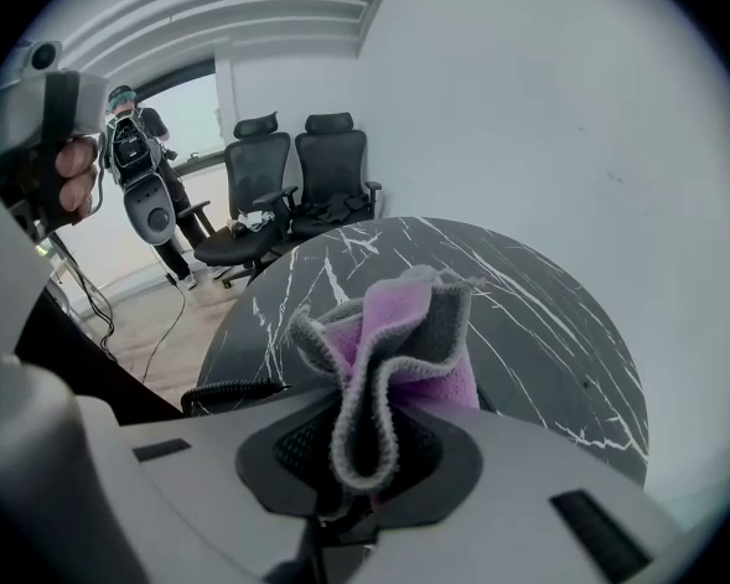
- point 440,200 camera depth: 772 millimeters
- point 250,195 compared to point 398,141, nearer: point 398,141
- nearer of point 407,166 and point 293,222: point 407,166
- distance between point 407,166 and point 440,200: 326 millimeters
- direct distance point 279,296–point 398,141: 1121 millimeters
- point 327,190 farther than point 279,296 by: 993 millimeters
